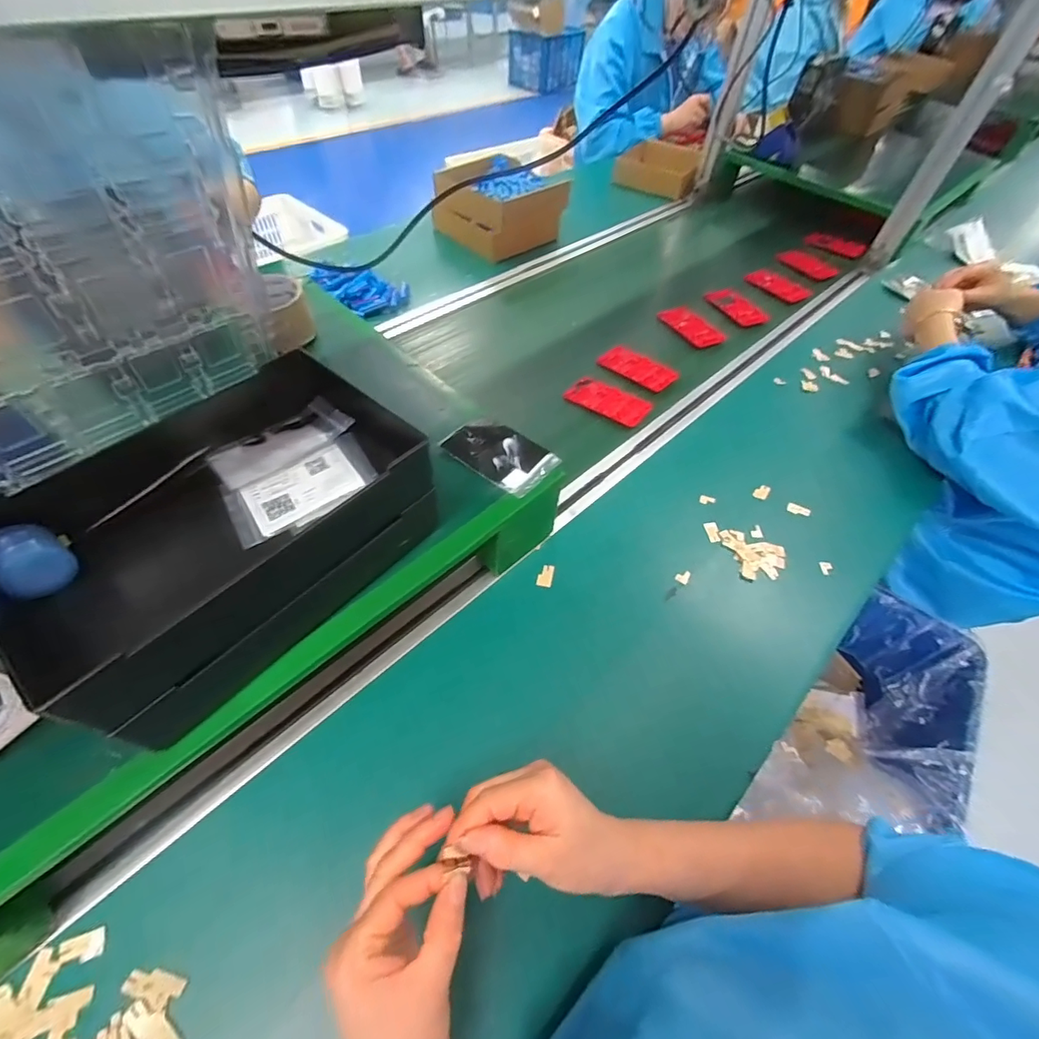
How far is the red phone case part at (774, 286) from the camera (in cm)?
96.0
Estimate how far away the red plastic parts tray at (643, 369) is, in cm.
76.2
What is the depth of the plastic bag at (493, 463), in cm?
49.1
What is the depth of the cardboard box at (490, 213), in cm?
96.9
